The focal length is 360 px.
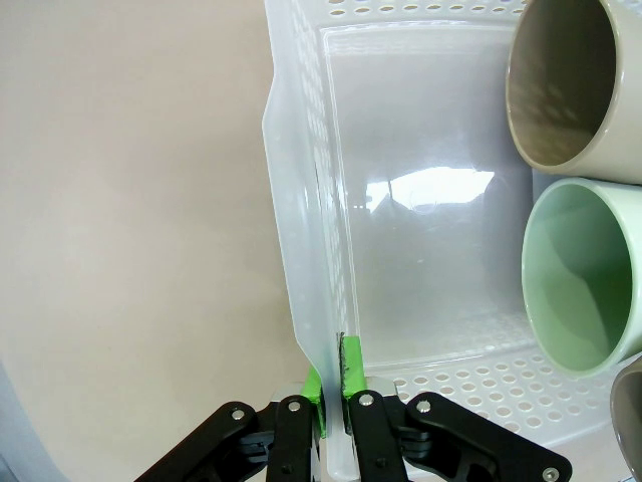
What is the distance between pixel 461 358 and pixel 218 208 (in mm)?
172

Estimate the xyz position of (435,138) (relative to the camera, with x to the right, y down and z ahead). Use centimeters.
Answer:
(6.1, -5.7, 17.9)

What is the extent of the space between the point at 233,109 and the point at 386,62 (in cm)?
8.7

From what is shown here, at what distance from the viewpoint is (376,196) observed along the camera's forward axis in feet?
0.626

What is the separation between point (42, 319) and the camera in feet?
0.816

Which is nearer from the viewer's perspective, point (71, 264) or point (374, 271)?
point (374, 271)

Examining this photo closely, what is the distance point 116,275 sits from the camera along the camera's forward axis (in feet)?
0.738

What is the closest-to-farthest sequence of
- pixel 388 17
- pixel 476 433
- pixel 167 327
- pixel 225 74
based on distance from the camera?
pixel 476 433, pixel 388 17, pixel 225 74, pixel 167 327

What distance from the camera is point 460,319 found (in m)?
0.202

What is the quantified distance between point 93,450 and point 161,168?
30.8 centimetres

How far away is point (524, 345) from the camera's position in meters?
0.199

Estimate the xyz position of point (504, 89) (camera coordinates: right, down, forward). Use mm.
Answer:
(100, -85, 169)

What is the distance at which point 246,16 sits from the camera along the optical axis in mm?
175

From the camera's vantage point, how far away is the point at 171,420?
0.251 meters

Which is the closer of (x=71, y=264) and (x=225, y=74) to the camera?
(x=225, y=74)

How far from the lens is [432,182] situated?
0.609 feet

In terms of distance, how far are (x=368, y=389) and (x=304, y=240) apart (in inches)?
2.24

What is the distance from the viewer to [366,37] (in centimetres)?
17.0

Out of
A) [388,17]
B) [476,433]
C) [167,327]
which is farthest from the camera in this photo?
[167,327]

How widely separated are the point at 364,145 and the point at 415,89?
0.134 feet

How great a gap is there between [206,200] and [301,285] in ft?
0.376

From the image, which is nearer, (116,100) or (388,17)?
(388,17)

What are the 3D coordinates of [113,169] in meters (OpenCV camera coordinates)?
(-0.134, -0.050, 0.207)
